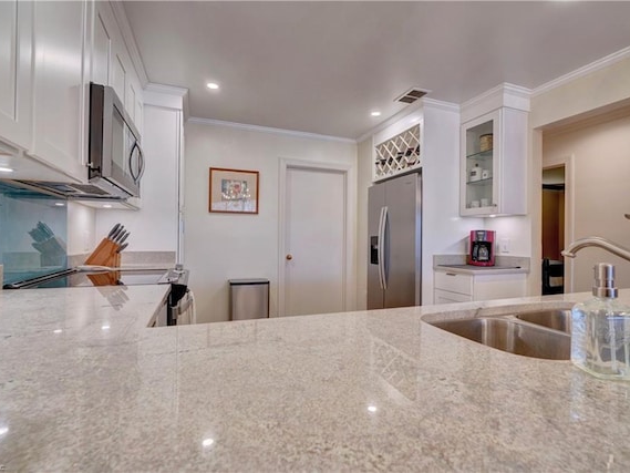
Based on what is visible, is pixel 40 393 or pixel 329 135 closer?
pixel 40 393

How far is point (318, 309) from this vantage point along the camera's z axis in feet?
13.1

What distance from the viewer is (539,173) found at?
2.72m

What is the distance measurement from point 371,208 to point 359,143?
1.00 meters

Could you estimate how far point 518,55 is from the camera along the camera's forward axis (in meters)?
2.18

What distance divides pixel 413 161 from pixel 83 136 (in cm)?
258

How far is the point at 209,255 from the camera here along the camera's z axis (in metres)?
3.47

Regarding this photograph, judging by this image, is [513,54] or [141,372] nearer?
[141,372]

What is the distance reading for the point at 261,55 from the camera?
7.38 feet

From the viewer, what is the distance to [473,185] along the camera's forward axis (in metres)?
3.03

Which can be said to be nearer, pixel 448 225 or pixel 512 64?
pixel 512 64

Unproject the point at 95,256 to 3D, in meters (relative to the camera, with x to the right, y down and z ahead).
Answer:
(-1.53, 0.14, 2.30)

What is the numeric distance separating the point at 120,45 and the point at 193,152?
1.55 m

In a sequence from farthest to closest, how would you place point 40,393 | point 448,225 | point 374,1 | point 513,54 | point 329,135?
point 329,135 → point 448,225 → point 513,54 → point 374,1 → point 40,393

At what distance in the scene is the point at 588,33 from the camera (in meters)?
1.93

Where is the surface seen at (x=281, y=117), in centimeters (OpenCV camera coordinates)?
(-34, -123, 336)

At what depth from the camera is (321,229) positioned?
13.2ft

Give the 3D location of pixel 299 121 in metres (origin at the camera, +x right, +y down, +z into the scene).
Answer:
(-0.16, -1.23, 3.45)

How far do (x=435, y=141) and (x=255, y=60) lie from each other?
1.73 m

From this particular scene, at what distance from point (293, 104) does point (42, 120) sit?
7.53 feet

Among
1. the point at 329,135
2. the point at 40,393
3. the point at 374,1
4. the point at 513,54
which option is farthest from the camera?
the point at 329,135

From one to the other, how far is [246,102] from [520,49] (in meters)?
2.18

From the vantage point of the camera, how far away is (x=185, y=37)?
206 cm
